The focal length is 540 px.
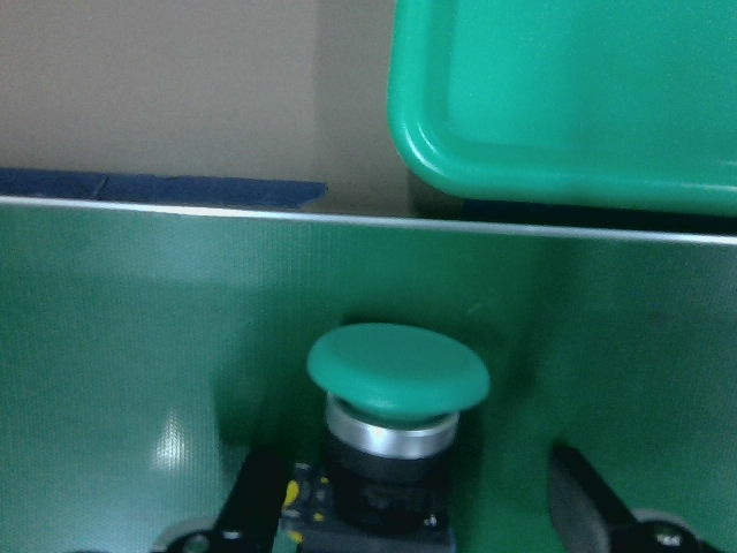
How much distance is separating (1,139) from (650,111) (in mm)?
231

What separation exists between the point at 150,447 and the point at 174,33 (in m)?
0.139

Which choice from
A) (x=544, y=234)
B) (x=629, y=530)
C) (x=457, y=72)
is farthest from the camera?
(x=457, y=72)

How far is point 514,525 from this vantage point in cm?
14.2

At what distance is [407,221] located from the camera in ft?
0.420

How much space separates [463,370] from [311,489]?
0.157ft

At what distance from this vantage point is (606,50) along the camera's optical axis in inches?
7.39

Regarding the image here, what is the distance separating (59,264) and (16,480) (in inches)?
2.34

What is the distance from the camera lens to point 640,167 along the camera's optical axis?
18.0cm

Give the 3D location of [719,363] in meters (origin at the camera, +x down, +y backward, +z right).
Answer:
(0.022, -0.135, 0.088)

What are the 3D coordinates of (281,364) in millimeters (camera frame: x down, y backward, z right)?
(22, -134, -22)

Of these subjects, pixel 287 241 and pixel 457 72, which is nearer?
pixel 287 241

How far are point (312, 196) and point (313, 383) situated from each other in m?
0.081

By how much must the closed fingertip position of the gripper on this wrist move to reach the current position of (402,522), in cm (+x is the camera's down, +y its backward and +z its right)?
(0.0, 3.6, -0.4)

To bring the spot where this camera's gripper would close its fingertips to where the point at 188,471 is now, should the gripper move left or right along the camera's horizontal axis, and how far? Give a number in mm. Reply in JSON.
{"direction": "left", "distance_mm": 59}

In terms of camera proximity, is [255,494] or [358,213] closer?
[255,494]

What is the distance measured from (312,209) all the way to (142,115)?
6.8cm

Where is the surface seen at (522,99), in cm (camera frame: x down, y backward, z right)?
(-6.2, -18.9, 5.3)

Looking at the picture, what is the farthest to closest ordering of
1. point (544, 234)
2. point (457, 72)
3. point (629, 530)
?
1. point (457, 72)
2. point (544, 234)
3. point (629, 530)

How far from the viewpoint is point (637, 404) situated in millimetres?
137

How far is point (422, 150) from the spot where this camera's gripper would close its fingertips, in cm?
9.8

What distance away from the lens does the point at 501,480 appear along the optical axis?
0.140 meters

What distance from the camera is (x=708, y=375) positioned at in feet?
0.444

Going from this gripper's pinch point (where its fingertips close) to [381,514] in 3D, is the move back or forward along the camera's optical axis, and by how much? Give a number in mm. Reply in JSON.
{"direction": "back", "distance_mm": 36}

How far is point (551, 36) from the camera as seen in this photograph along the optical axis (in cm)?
18.7

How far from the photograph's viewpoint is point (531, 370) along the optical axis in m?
0.135

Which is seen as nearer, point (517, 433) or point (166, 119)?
point (517, 433)
